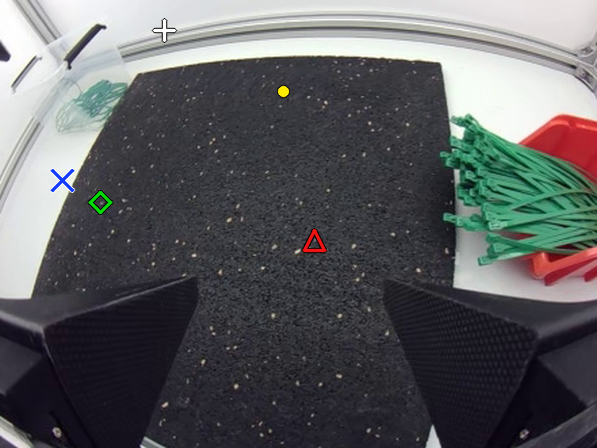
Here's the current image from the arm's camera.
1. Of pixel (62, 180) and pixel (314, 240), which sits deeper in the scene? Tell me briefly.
Pixel (62, 180) lies farther out.
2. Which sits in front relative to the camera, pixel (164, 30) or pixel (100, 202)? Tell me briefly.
It looks like pixel (100, 202) is nearer.
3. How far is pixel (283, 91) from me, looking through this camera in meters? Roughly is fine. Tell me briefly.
Roughly 0.43 meters.
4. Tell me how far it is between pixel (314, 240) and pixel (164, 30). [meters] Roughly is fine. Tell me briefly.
That's roughly 0.62 meters.
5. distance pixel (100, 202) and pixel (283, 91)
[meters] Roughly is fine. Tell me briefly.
Looks like 0.33 meters.
